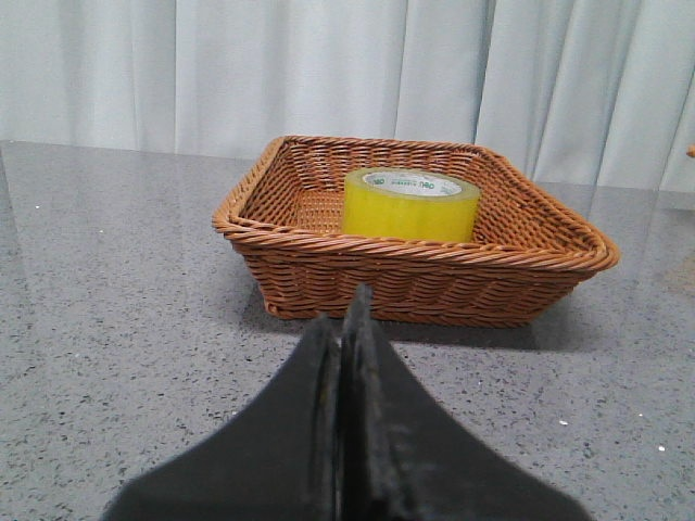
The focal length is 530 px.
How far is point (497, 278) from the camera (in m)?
0.30
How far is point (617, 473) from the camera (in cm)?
23.4
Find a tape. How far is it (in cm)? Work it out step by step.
Position in the image: (412, 202)
Edge pixels: (344, 199), (476, 210)
Size in the image = sqrt((476 - 344)^2 + (210 - 199)^2) = 132 px
True size: about 10.4 cm
Distance from the camera = focal length * true size / size in the image = 530 * 10.4 / 132 = 41.8 cm
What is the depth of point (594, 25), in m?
0.72
